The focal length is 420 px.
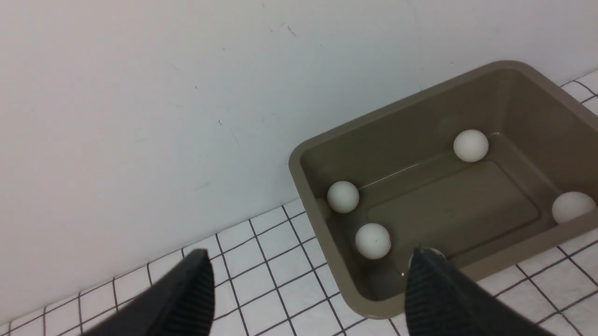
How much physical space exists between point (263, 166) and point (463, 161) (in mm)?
251

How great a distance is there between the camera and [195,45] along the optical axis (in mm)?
369

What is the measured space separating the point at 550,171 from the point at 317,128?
272mm

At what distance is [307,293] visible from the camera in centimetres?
47.2

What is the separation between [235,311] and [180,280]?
0.409 m

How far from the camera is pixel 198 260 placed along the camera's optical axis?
105 mm

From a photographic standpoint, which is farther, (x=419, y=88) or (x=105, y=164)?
(x=419, y=88)

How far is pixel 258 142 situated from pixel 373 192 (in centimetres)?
16.3

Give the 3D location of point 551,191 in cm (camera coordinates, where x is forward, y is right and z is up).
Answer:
(48.1, 28.4, -2.0)

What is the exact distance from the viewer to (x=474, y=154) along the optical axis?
0.510 m

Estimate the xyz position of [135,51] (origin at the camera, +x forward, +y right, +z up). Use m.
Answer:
(0.354, -0.138, 0.103)

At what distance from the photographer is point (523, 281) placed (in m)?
0.426

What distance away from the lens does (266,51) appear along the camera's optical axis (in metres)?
0.397

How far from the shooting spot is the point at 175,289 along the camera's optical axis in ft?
0.297

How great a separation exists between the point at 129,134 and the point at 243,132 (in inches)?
4.46

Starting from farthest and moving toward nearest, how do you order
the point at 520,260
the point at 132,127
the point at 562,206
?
the point at 562,206 → the point at 132,127 → the point at 520,260

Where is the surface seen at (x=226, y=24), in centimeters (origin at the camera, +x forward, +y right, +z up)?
(36.5, -6.4, 12.9)

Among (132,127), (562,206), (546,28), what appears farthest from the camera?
(546,28)

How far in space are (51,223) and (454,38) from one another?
0.480m

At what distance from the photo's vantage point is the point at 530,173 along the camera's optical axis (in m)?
0.500

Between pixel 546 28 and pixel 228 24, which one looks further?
pixel 546 28

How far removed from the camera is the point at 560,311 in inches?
15.78
